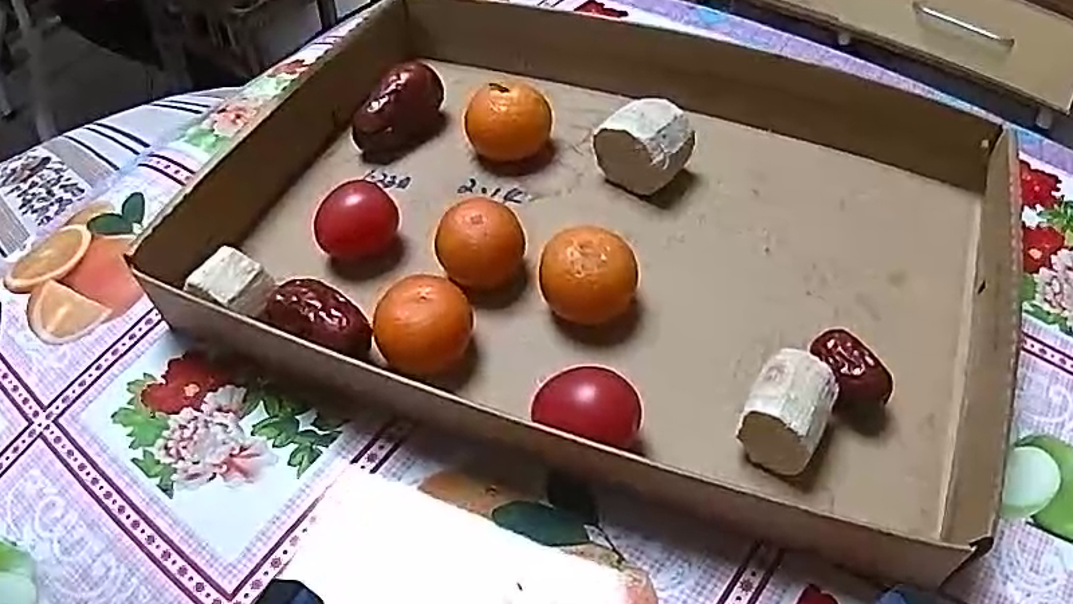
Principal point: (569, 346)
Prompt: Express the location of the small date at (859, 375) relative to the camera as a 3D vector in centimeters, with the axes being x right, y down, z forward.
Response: (8.5, 0.2, 25.6)

